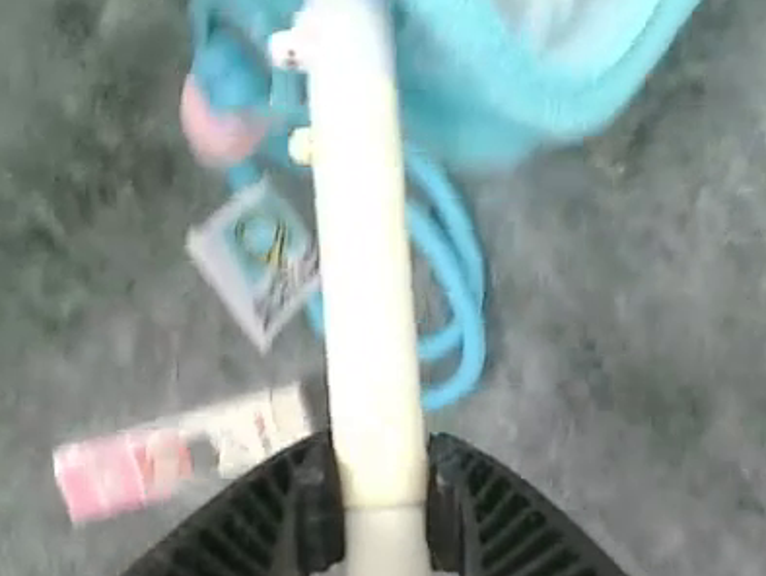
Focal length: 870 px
Can you tell whether the small paper tag at pixel (257, 255) is broader than 1.5cm? Answer: yes
From where this photo was taken, how far away is the small paper tag at pixel (257, 255)? Tell me briefly. Answer: Depth: 21.3cm.
